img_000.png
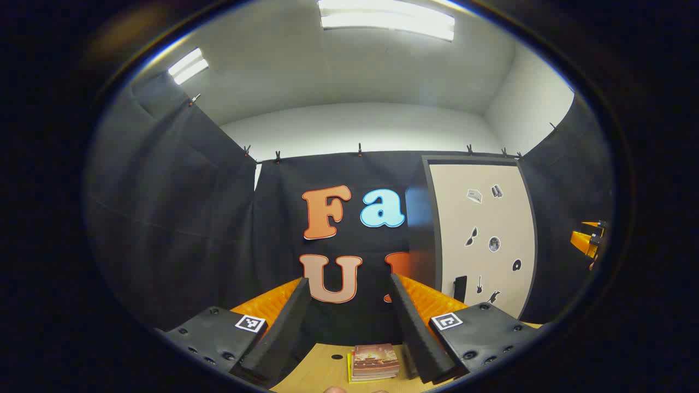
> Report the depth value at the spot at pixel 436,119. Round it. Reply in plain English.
The spot at pixel 436,119 appears at a camera distance of 178 cm.
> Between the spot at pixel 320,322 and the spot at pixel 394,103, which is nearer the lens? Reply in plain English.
Out of the spot at pixel 394,103 and the spot at pixel 320,322, closest to the camera is the spot at pixel 320,322.
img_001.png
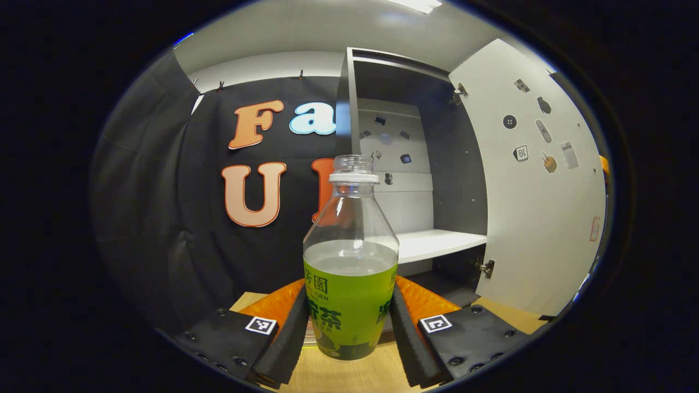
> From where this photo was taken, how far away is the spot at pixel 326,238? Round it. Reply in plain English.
The camera sees the spot at pixel 326,238 at a depth of 10 cm.
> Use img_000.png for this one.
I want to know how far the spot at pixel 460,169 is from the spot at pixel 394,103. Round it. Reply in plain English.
The Euclidean distance from the spot at pixel 460,169 to the spot at pixel 394,103 measures 207 cm.
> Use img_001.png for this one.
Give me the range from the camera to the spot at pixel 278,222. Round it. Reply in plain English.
The distance from the camera to the spot at pixel 278,222 is 45 cm.
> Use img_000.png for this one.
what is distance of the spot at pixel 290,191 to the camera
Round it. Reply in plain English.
From where the picture was taken, the spot at pixel 290,191 is about 108 cm away.
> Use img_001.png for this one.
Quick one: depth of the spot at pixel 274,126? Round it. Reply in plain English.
The estimated depth of the spot at pixel 274,126 from the camera is 46 cm.
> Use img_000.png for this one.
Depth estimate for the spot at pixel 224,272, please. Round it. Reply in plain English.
Relative to the camera, the spot at pixel 224,272 sits at a depth of 62 cm.
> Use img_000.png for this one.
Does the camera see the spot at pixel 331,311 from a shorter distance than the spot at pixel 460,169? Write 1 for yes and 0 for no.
0
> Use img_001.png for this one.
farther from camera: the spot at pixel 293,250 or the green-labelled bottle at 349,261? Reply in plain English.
When the spot at pixel 293,250 and the green-labelled bottle at 349,261 are compared by camera distance, the farther is the spot at pixel 293,250.
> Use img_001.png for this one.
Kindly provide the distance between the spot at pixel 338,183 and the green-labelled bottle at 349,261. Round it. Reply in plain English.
A straight line from the spot at pixel 338,183 to the green-labelled bottle at 349,261 would be 5 cm long.
